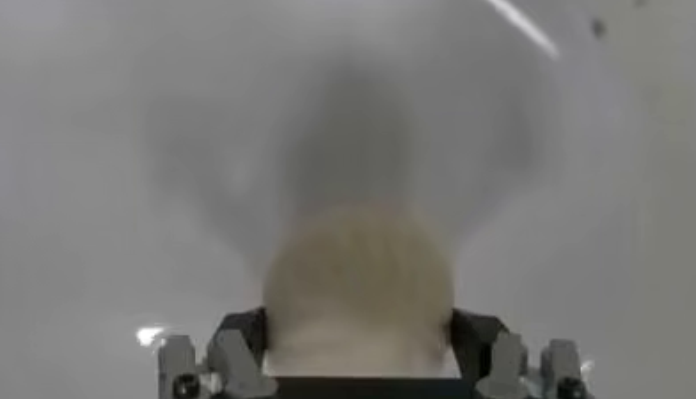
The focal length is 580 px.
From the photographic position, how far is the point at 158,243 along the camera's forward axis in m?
0.260

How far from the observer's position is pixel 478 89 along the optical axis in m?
0.285

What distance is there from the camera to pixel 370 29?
277 mm

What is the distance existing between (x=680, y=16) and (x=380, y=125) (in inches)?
6.94

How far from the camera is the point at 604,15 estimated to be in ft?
0.995

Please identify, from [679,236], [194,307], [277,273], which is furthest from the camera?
[679,236]

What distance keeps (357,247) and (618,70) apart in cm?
17.7

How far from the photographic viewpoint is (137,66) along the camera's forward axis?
0.258 meters

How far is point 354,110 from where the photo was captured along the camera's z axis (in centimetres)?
27.6

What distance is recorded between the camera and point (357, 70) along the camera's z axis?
0.276 metres

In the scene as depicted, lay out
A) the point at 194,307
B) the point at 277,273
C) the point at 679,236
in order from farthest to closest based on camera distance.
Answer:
the point at 679,236, the point at 194,307, the point at 277,273

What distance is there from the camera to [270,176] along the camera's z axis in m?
0.270

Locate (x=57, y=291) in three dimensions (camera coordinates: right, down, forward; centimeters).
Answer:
(-12.6, 4.0, 24.9)

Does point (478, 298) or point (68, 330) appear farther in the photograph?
point (478, 298)

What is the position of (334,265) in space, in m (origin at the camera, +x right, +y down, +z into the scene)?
(-0.005, 0.026, 0.231)

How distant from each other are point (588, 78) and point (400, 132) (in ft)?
0.326

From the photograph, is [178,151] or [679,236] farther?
[679,236]

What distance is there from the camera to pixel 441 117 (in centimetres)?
28.3

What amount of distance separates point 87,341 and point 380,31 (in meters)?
0.194

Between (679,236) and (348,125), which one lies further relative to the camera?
(679,236)

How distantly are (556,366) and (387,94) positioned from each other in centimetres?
15.4

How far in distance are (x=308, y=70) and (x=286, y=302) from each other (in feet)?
0.362

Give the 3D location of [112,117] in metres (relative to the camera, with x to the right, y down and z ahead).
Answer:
(-0.106, -0.037, 0.257)
